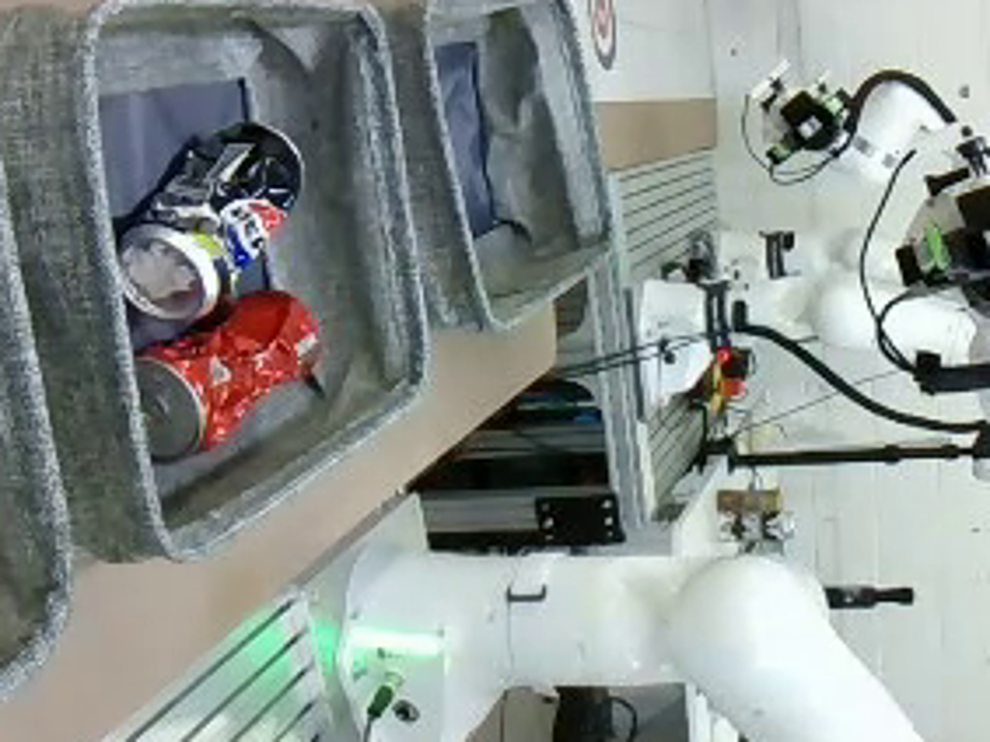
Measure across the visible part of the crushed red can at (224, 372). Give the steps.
Actual span ~ 4.4 cm
Edge pixels: (202, 331), (247, 414)
Apparent span = sqrt((247 - 202)**2 + (414 - 331)**2) = 94 px
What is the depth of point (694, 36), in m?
2.748
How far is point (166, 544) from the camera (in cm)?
46.0
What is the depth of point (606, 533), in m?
2.232
